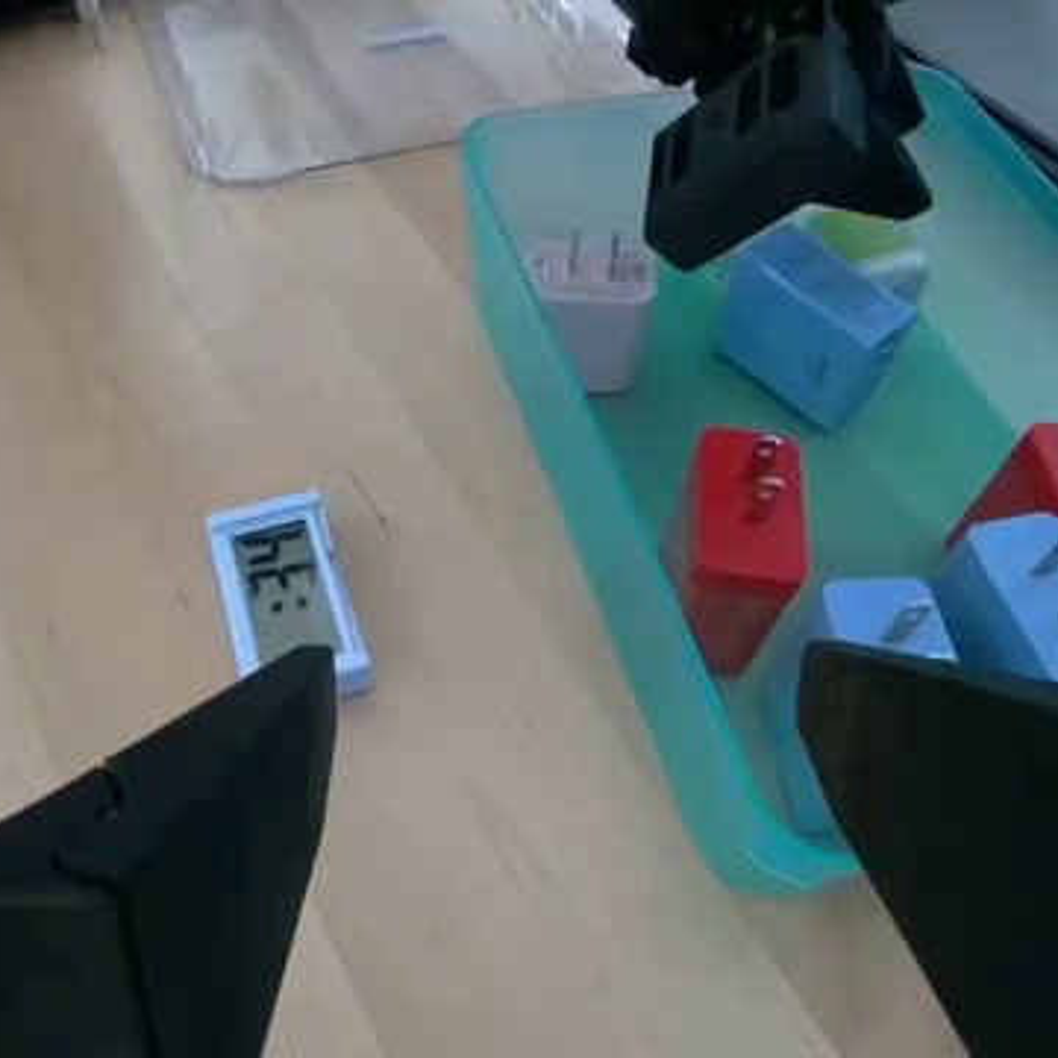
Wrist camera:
Q: will need to grip the blue block near (809, 324), how wide is it
Answer in millimeters. Number only.
A: 59
Q: What distance is the blue block near (809, 324) from the camera at? Answer in millimeters. Number only.
A: 309
Q: Estimate the real-world distance between the small white timer near (268, 539) and the blue block near (809, 324). Answer in millimeters. Number only.
A: 185
